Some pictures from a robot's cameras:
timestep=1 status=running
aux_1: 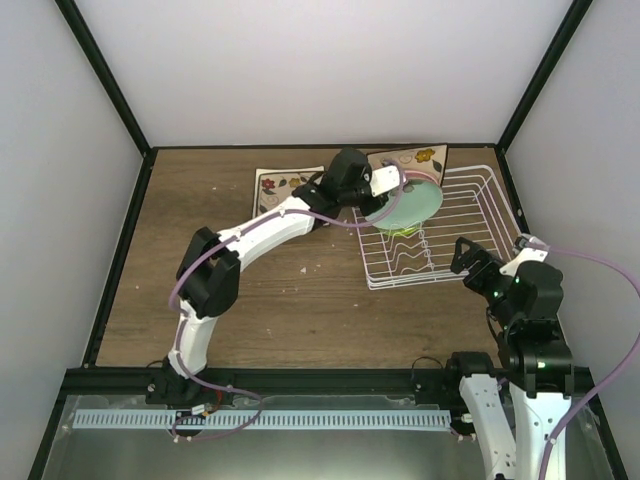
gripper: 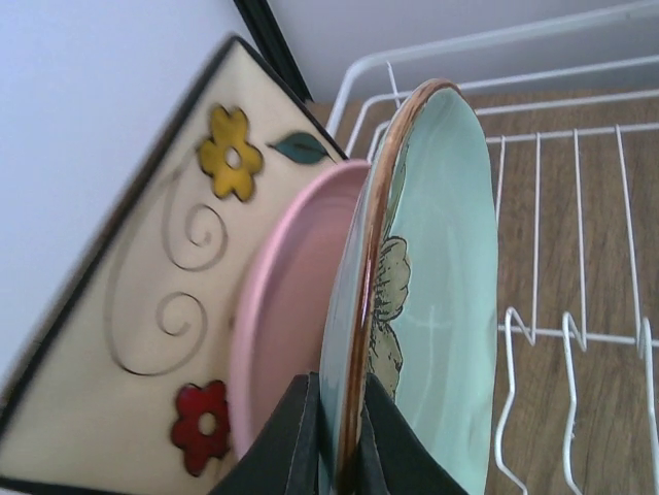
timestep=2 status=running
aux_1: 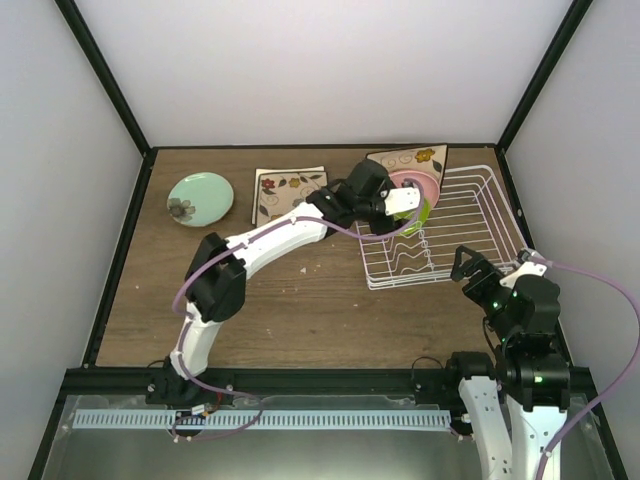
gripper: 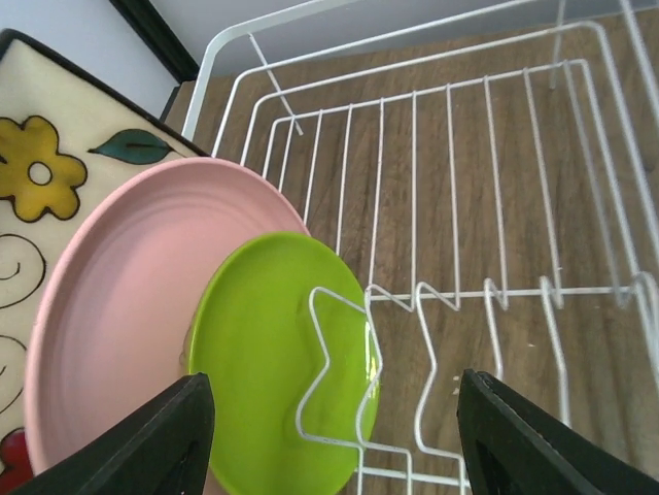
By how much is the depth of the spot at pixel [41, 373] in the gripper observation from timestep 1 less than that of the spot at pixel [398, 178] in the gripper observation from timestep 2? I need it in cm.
22.9cm
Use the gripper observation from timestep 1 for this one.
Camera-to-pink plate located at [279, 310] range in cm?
14.9cm
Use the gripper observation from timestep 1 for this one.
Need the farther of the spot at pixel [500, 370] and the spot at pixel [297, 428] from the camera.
The spot at pixel [500, 370]
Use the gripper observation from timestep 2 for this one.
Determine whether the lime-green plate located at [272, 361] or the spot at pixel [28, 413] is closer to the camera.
The spot at pixel [28, 413]
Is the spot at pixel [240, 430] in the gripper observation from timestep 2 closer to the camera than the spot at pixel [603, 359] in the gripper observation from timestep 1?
Yes
